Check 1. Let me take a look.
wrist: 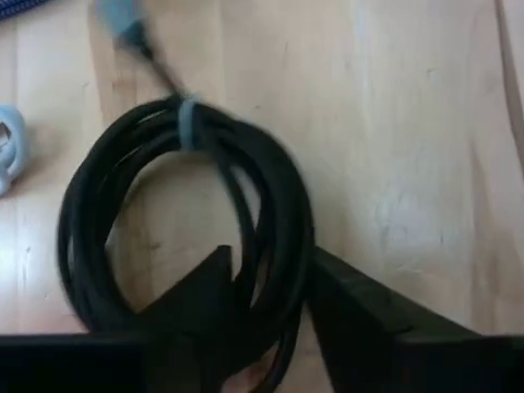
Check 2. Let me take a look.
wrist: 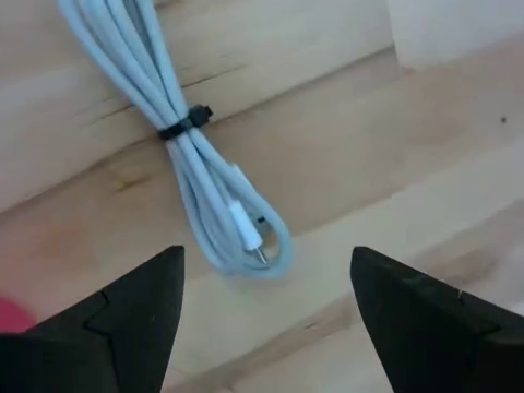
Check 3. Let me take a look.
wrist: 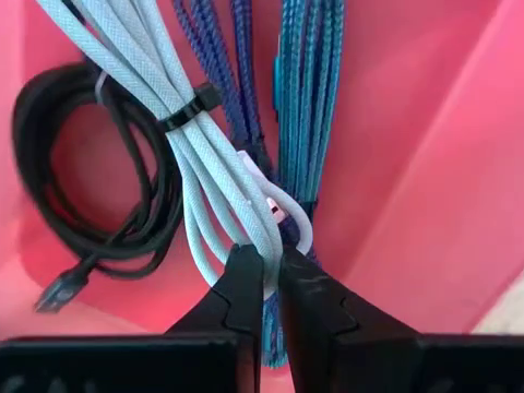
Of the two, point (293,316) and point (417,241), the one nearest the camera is point (293,316).
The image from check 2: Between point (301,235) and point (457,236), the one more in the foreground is point (301,235).
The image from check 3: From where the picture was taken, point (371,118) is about 5.4 inches away.
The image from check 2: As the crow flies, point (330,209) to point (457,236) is 2.6 inches.
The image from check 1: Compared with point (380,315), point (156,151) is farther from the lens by 1.8 inches.
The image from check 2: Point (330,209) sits 5.8 inches from the camera.
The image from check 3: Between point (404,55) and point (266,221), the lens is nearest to point (266,221).
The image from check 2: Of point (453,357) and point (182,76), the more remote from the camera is point (182,76).
